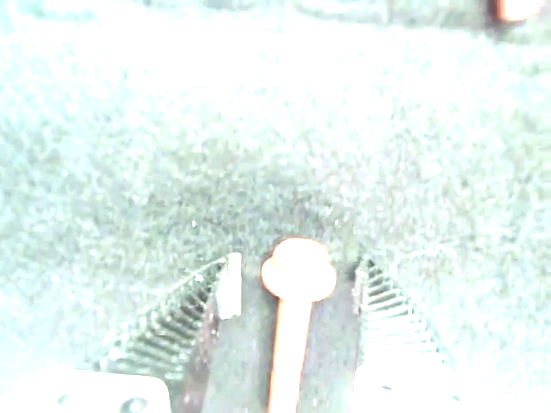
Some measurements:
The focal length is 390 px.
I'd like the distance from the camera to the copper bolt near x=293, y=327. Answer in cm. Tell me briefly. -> Estimated at 12.2 cm.
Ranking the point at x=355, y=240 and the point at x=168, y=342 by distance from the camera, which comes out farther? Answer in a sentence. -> The point at x=355, y=240 is deeper.
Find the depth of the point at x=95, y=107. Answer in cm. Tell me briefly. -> 11.8 cm from the camera.
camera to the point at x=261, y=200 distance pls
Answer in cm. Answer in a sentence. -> I'd say 12.8 cm.
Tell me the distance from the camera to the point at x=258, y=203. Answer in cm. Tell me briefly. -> Close to 12.8 cm.
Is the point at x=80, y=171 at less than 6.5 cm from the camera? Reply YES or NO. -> NO
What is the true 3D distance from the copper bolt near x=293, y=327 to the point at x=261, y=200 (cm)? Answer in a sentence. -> The distance is about 4.1 cm.
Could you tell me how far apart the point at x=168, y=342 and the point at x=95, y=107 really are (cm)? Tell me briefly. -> Somewhere around 7.3 cm.
